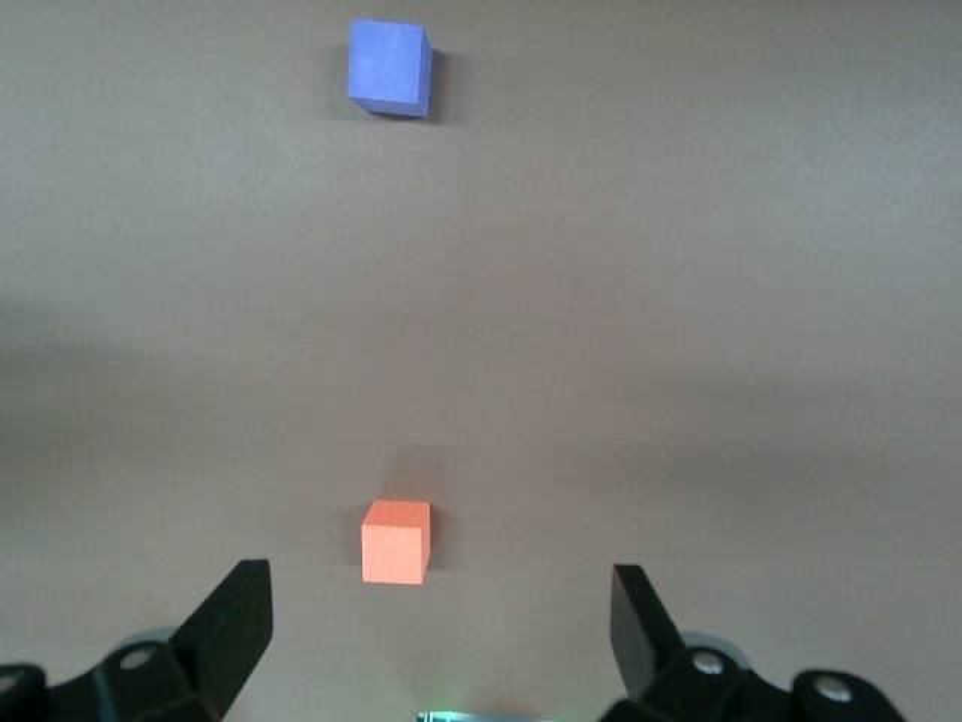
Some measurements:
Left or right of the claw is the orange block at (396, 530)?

left

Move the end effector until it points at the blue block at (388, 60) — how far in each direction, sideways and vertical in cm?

6.6 left / 27.2 up

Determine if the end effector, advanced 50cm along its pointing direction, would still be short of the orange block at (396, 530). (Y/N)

N

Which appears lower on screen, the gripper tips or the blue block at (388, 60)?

the gripper tips

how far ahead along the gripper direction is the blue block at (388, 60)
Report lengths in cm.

34.9

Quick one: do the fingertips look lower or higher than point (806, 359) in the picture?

lower

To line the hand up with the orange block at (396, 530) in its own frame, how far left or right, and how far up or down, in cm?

7.3 left / 15.2 down

